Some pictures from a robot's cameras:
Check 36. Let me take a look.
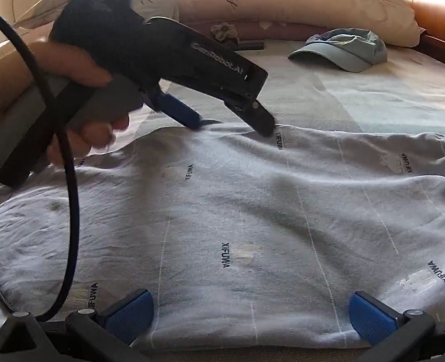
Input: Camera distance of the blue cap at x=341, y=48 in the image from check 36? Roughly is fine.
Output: The depth is 53 cm.
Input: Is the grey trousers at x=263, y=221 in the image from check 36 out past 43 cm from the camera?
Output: No
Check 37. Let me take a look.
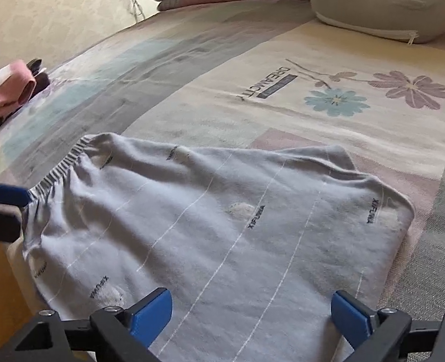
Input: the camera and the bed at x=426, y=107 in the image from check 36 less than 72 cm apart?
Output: Yes
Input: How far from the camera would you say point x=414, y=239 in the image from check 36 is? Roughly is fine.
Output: 16 cm.
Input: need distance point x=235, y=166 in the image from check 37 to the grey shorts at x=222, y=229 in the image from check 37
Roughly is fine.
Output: 6 cm or so.
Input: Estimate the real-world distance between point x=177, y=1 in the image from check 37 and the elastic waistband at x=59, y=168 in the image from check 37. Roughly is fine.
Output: Approximately 113 cm.
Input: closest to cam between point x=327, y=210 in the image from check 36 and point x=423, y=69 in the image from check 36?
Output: Closer: point x=327, y=210 in the image from check 36
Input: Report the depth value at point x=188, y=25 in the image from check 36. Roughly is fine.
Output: I'd say 79 cm.
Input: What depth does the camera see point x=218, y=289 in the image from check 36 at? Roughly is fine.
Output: Estimated at 15 cm.
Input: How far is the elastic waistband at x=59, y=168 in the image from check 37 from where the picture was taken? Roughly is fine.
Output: Roughly 30 cm.
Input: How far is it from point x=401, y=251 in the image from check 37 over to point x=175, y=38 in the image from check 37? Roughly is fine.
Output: Somewhere around 71 cm.
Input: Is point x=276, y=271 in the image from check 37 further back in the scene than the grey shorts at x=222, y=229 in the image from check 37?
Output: No
